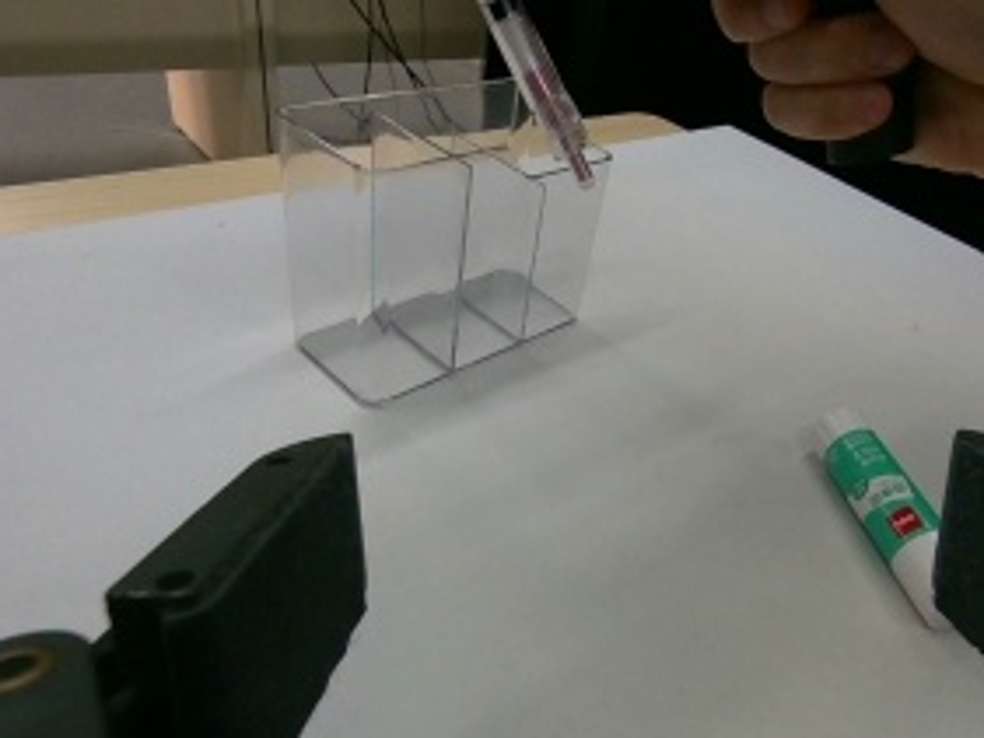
Input: What's the range from the camera to the glue stick at pixel (884, 494) in inches? Leave out the unit.
Output: 11.4
Input: Estimate the organizer at pixel (446, 218)'s real width, not how big it looks in the image. I need it in inches. Leave out the unit.
Output: 5.3
Input: I'd like to know the distance between the organizer at pixel (446, 218) and the glue stick at pixel (884, 494). I need it in inches. Leave out the unit.
Output: 7.6
Input: How far does the camera sit from the organizer at pixel (446, 218) in inches? Leave out the unit.
Output: 11.0
